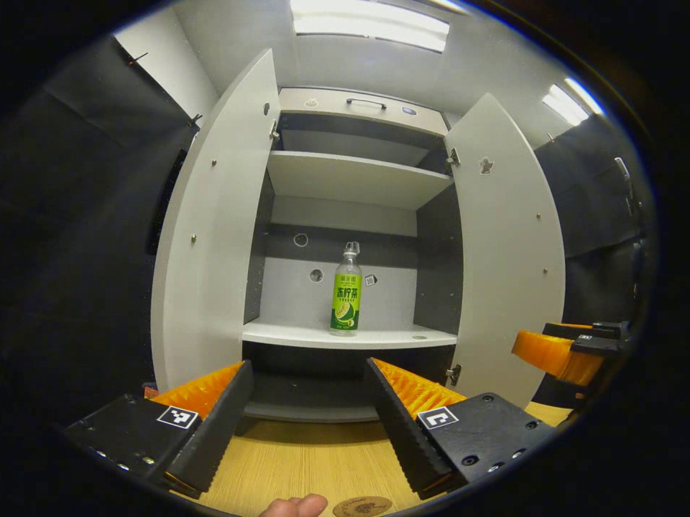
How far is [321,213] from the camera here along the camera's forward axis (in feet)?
2.294

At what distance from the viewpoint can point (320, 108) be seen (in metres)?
0.498

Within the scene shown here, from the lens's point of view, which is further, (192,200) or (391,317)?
(391,317)

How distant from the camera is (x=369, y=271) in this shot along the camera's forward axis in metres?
0.709

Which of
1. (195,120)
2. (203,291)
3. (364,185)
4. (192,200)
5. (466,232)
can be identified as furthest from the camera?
(195,120)

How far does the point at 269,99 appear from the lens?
0.349m

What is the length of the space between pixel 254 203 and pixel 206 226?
196 millimetres

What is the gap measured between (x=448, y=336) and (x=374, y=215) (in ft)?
1.524

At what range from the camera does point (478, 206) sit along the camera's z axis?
43.8cm

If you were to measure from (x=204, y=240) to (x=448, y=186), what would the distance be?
0.604 meters

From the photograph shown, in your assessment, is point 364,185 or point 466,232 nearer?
point 466,232

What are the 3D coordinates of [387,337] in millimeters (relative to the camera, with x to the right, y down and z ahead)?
(101, 203, 495)

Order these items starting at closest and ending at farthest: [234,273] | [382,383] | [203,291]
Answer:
[382,383] → [203,291] → [234,273]

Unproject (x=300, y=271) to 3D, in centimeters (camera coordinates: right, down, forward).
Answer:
(-13.1, 4.5, 67.4)

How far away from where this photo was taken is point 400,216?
0.744m

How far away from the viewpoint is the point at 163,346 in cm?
12.2

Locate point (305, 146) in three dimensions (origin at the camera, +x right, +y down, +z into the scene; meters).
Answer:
(-0.116, -0.413, 0.657)

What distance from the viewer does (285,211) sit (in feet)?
2.235

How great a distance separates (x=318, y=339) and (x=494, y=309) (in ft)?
1.144

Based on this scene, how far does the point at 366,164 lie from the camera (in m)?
0.518

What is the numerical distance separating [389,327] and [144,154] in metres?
1.225

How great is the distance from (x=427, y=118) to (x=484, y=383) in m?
0.781

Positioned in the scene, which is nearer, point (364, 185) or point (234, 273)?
point (234, 273)
